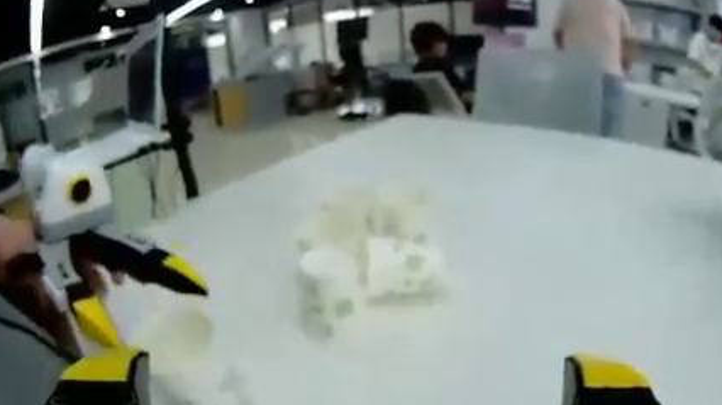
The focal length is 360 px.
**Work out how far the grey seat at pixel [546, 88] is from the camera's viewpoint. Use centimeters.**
100.2 centimeters

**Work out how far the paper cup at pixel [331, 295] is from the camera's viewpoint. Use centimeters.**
30.6 centimeters

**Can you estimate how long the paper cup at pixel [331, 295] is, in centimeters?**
8.3 centimeters

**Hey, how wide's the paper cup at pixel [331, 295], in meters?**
0.055 meters

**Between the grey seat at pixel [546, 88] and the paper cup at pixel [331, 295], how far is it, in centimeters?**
104.7 centimeters

